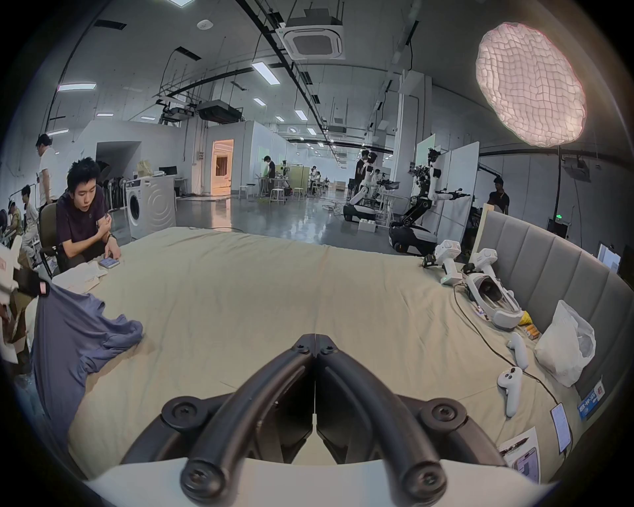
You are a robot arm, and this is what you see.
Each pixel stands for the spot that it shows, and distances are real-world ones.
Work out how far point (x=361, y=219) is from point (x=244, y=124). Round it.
5.8 m.
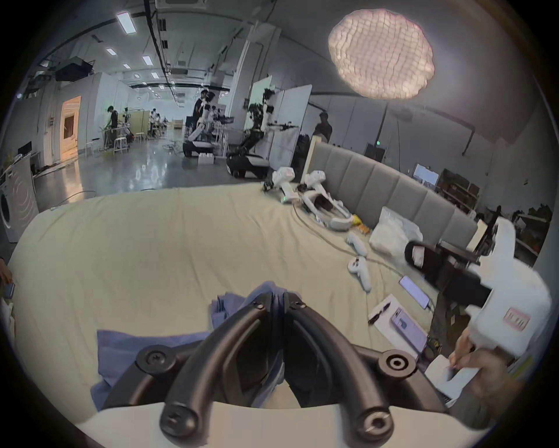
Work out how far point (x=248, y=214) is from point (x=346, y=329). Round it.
0.5 m.
